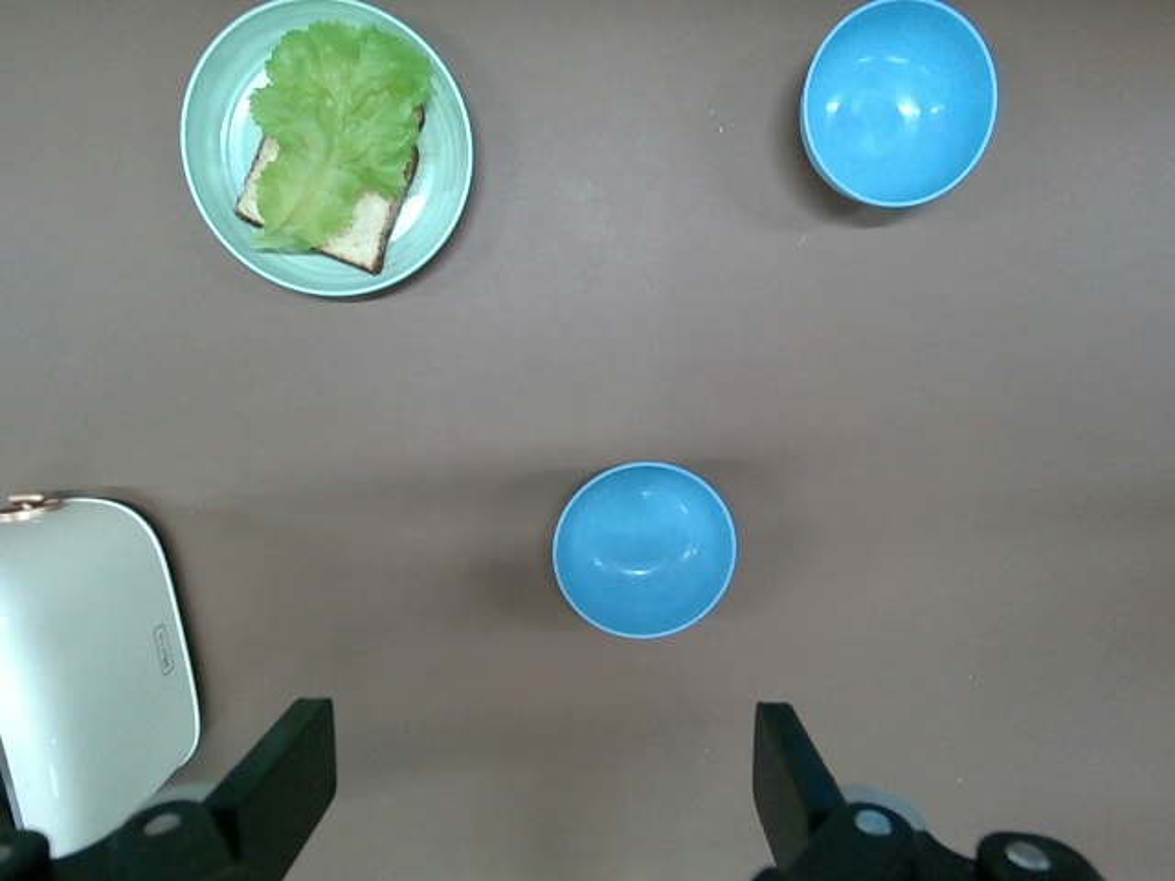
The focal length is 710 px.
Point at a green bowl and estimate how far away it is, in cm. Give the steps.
Pixel: (217, 129)
Endpoints: (182, 148), (472, 148)
Apparent size = 472 − 182 = 290 px
Physical size ≈ 19.9 cm
Depth = focal length × physical size ÷ apparent size = 710 × 19.9 ÷ 290 = 48.7 cm
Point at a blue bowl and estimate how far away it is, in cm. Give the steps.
Pixel: (900, 87)
Endpoints: (801, 103), (995, 103)
Apparent size = 995 − 801 = 194 px
Physical size ≈ 12.9 cm
Depth = focal length × physical size ÷ apparent size = 710 × 12.9 ÷ 194 = 47.2 cm
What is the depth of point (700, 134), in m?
0.52
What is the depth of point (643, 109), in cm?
51.2
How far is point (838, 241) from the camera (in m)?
0.53
